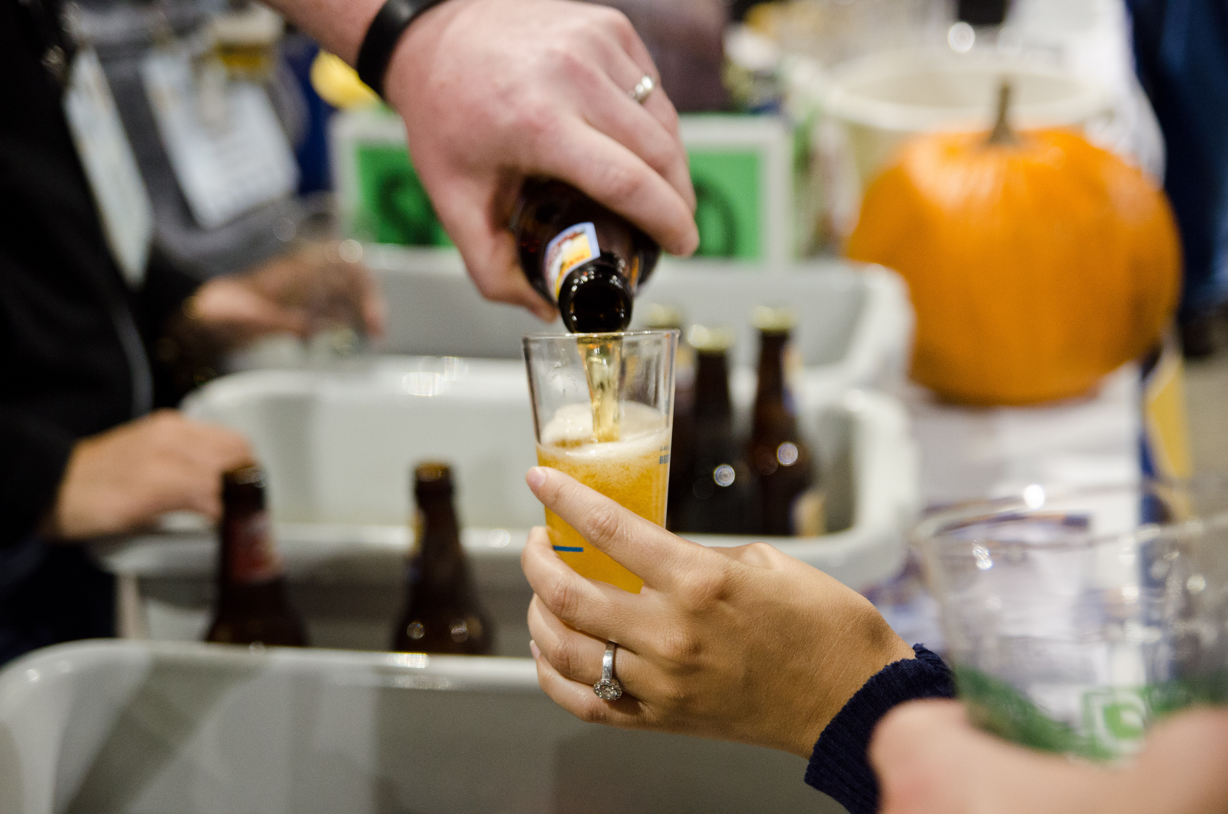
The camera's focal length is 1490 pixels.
Which would need a longer box to fit in, the white plastic tub at (490,455) or the clear plastic cup at (608,454)? the white plastic tub
need width of the clear plastic cup at (608,454)
Give it in cm. 5.6 centimeters
i need the depth for the brown glass beer bottle at (779,432)
Give it in cm. 94.6 centimeters
the orange pumpkin at (1022,261) how wide
Give it in cm. 25.5 centimeters
Hey, which is nearer the camera, the orange pumpkin at (1022,261) or the clear plastic cup at (608,454)? the clear plastic cup
